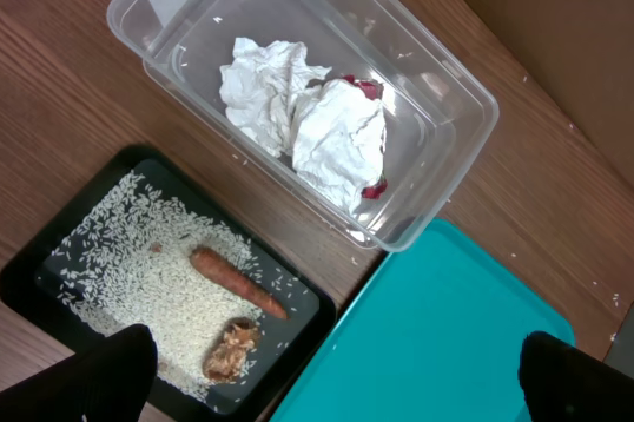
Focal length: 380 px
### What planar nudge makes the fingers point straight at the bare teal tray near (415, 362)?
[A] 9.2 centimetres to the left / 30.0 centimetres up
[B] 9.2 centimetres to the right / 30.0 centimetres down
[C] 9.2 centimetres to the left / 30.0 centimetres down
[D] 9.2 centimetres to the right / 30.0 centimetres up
[B]

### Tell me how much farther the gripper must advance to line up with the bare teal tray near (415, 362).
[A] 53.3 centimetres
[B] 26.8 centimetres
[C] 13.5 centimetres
[B]

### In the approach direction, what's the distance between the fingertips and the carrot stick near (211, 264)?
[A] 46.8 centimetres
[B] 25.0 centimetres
[B]

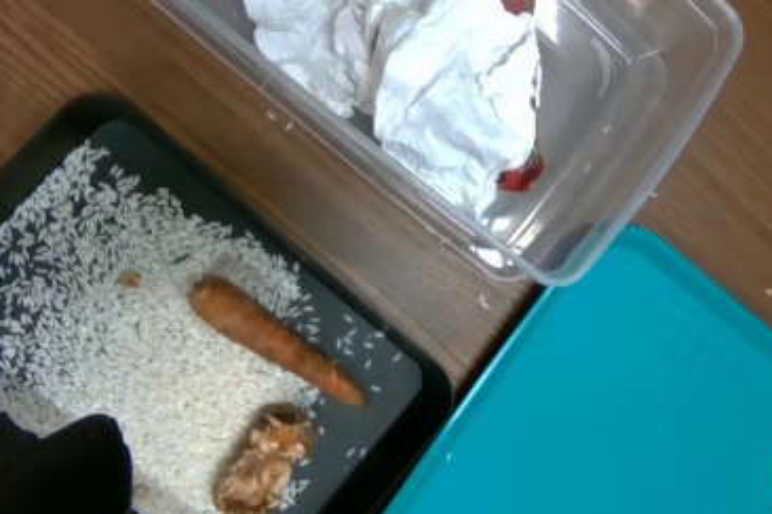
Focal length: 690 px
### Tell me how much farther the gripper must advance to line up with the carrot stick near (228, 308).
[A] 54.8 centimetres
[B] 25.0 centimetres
[B]

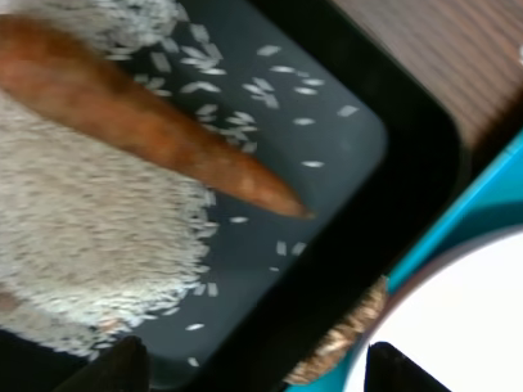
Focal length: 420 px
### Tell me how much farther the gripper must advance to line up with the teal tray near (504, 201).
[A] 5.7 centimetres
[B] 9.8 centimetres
[B]

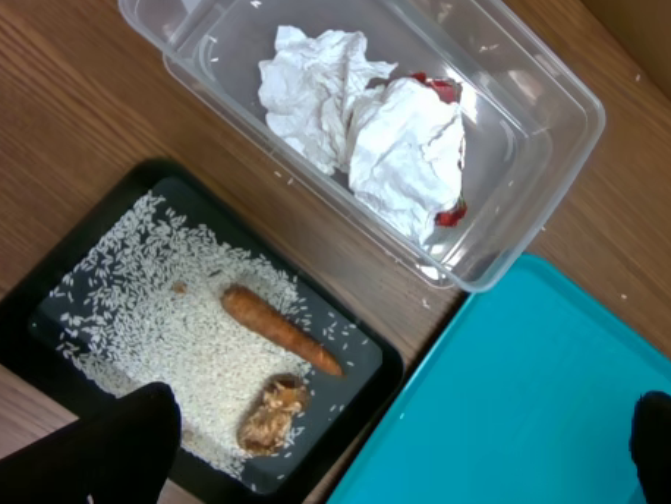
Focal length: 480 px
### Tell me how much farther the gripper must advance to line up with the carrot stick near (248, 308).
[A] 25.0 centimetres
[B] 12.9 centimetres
[A]

